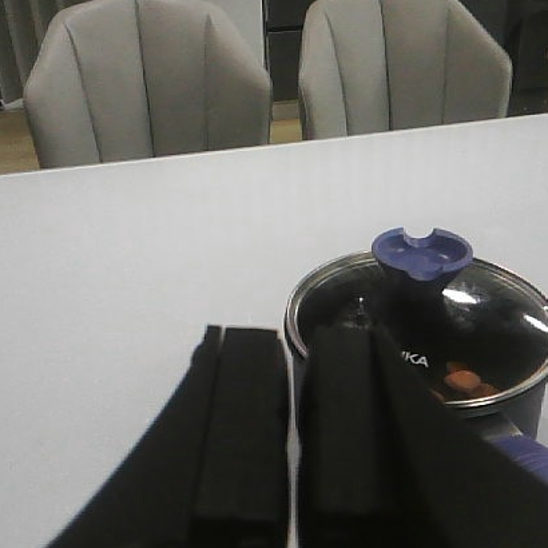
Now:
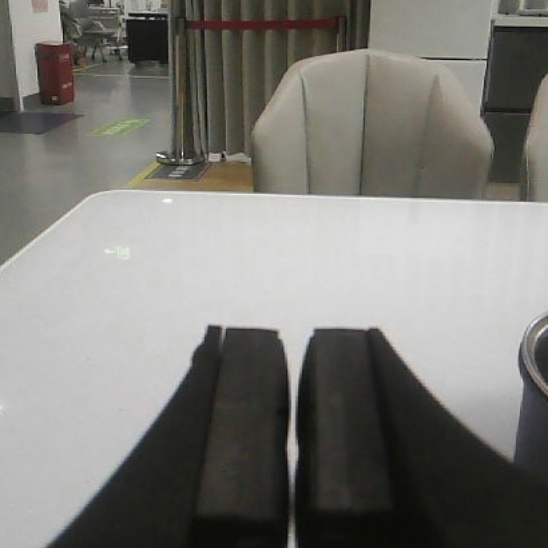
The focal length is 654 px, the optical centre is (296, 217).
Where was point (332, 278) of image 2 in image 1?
[127, 255]
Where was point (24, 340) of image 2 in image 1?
out of view
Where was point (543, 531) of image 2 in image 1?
on the gripper
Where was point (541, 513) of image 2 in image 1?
on the gripper
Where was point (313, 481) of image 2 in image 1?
on the gripper
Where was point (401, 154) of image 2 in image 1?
[186, 98]
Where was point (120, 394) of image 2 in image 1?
out of view
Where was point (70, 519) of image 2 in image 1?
out of view
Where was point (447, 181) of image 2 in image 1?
[234, 120]
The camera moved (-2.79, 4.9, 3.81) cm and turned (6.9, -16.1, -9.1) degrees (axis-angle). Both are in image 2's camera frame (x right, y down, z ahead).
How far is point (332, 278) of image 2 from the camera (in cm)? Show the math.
Match in image 1: (127, 255)
Lens distortion: small
Without the rotation = (127, 255) rotated by (-6.9, 16.1, 9.1) degrees = (303, 320)
Parallax in y = 320 − 278 = 42 px
Pixels from centre = 320 − 217 = 103 px
Depth = (focal length × move down − pixels from centre × move ahead) ÷ parallax = (654 × 4.9 − 103 × 3.81) ÷ 42 = (3204.6 − 392.43) ÷ 42 = 2812.17 ÷ 42 = 67.0 cm
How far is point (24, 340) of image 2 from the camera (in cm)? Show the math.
Match in image 1: out of view, so can't triangulate
Depth ≈ 52.0 cm
